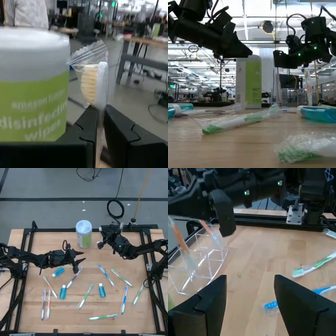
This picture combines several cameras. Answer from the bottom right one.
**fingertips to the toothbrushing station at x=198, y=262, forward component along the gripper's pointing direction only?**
28.1 cm

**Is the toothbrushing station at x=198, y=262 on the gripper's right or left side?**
Left

